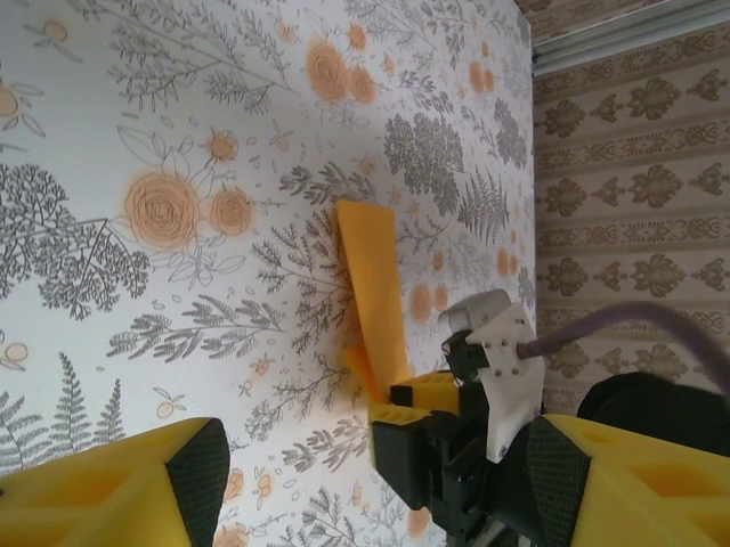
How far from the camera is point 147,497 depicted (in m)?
0.063

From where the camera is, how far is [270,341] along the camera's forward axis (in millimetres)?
287

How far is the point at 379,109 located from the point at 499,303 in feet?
0.743

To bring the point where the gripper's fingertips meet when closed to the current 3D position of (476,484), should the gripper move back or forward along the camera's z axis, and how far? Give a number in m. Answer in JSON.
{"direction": "forward", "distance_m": 0.135}

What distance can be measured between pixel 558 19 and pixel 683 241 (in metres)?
0.401

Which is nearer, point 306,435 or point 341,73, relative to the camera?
point 306,435

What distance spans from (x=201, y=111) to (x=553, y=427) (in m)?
0.245

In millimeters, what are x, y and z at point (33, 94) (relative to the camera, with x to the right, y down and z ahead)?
(-143, -77, 188)

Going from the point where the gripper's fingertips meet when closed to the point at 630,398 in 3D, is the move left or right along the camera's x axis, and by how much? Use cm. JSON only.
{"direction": "right", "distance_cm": 10.1}

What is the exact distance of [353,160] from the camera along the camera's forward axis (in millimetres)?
355

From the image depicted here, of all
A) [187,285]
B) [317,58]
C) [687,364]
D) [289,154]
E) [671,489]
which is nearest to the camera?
[671,489]

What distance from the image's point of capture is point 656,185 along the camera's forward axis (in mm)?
694

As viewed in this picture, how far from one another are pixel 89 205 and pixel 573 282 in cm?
74.1

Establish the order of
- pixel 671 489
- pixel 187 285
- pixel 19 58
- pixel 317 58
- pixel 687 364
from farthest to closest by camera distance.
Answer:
pixel 687 364
pixel 317 58
pixel 187 285
pixel 19 58
pixel 671 489

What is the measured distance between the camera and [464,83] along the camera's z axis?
521mm

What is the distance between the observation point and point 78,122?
201 millimetres

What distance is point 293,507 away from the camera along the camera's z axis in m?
0.299

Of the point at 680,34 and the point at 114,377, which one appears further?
the point at 680,34

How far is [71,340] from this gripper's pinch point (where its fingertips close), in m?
0.170

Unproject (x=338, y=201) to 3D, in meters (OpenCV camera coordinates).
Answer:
(-0.023, -0.055, 0.335)

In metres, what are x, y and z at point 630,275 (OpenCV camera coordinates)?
(0.422, 0.002, 0.712)

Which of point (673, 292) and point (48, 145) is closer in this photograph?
point (48, 145)

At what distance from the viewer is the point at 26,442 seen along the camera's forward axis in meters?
0.184

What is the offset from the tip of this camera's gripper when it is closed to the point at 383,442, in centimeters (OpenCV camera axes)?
(0.7, 6.7, 17.4)

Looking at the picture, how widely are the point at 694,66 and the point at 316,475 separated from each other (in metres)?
0.789

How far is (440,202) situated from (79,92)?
338 millimetres

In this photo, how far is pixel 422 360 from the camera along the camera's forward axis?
1.421 feet
